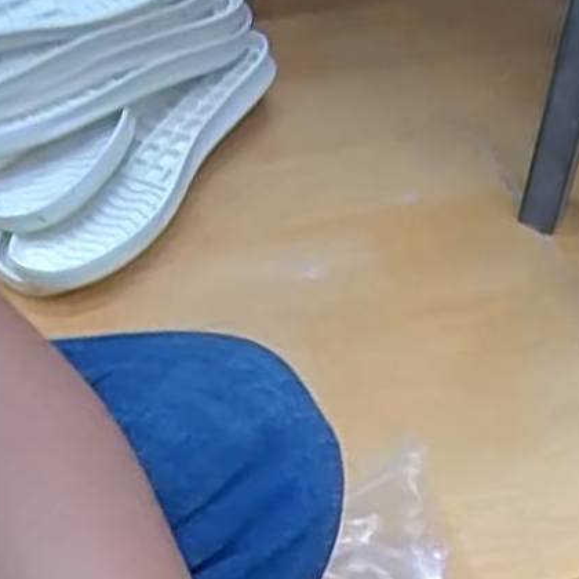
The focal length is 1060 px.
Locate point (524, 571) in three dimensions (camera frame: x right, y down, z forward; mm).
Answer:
(135, 161, 610)

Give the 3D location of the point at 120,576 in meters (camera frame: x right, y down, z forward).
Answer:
(-0.052, 0.088, 0.328)

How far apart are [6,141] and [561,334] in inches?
16.53

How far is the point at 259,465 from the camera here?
40.1cm

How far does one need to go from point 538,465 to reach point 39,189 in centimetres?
39.9

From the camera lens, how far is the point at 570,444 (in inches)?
26.81

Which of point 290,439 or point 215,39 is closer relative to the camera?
point 290,439

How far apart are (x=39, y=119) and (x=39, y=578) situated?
1.648 feet

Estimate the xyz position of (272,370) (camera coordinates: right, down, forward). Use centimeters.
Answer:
(-0.7, 3.3, 43.1)

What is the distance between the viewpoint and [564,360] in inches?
28.57

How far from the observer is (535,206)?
2.584 ft

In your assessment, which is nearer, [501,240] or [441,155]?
[501,240]

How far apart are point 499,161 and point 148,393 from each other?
1.827ft

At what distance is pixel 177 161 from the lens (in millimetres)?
804

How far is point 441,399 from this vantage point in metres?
0.710

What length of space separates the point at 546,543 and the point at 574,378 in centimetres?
13.1

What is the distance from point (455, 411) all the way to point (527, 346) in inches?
2.89

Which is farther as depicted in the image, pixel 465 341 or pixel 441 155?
pixel 441 155

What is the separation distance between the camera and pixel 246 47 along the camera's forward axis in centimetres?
84.6

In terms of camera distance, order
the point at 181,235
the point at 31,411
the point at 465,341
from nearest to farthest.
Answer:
the point at 31,411 < the point at 465,341 < the point at 181,235

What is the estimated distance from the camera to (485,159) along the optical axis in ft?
2.925

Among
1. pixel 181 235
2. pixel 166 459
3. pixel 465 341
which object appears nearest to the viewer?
pixel 166 459

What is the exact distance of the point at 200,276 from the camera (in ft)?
2.560
